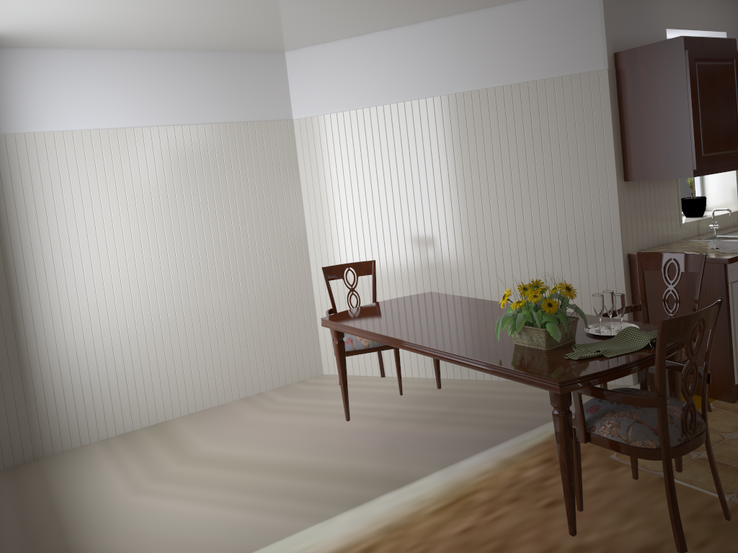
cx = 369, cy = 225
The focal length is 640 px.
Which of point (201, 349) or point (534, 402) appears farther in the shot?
point (201, 349)

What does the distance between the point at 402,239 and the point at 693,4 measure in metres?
2.53

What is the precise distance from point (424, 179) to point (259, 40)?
4.75 feet

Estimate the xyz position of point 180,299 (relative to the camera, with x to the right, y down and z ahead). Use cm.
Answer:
(-127, 50, 430)

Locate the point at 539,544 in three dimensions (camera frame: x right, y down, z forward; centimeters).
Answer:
(65, 122, 243)

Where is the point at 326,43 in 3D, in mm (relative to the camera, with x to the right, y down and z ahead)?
(-302, -1307, 4569)

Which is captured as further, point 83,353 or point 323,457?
point 83,353

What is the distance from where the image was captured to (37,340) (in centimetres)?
383

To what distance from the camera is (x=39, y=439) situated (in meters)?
3.84

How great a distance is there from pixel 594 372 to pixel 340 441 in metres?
1.94

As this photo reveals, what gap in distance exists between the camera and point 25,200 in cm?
379

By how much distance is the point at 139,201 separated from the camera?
13.6 ft

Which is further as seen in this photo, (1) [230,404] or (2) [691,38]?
(1) [230,404]

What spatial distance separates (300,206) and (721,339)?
287 centimetres

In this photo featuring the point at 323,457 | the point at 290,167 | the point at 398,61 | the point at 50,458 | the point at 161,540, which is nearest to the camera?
the point at 161,540

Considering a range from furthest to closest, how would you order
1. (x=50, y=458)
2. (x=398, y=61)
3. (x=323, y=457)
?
(x=398, y=61), (x=50, y=458), (x=323, y=457)

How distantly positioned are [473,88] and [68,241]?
8.95 feet

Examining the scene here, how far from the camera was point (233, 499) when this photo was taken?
3.06 meters

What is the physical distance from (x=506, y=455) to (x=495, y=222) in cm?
155

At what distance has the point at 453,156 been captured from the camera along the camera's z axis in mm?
4266

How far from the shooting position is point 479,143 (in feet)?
13.7

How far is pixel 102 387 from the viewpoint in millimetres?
4032

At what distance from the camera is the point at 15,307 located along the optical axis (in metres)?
3.77
